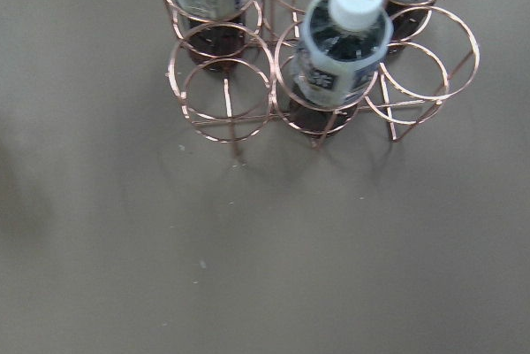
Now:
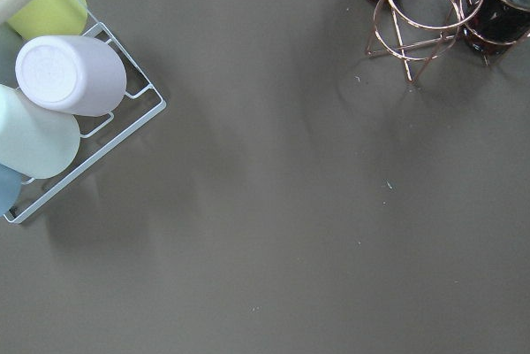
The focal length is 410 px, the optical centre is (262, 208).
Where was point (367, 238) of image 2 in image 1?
[171, 321]
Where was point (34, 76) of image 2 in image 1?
out of view
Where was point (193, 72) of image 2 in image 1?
[5, 122]
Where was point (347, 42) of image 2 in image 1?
[176, 107]
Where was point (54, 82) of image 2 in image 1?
out of view
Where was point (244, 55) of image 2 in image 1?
[64, 110]
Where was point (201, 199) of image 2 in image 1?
out of view
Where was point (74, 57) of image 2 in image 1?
out of view
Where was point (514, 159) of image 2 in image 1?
[331, 247]
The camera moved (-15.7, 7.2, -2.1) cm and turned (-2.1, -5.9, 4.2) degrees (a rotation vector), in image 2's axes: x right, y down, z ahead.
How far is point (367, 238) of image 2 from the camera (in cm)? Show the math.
Same point in image 1: (171, 321)
Lens distortion: small
Corrected for the turn = (171, 321) rotated by (2.1, 5.9, -4.2) degrees = (223, 308)
Parallax in x = 223 - 367 = -144 px
Pixels from centre = 223 - 262 = -39 px
Depth = (focal length * move right - pixels from centre * move ahead) / parallax = (410 * (-15.7) - (-39) * (-2.1)) / (-144) = (-6437 - 81.9) / (-144) = -6518.9 / (-144) = 45.3 cm
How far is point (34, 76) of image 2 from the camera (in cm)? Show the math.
Same point in image 1: out of view, so can't triangulate
Depth by eye ≈ 33.1 cm
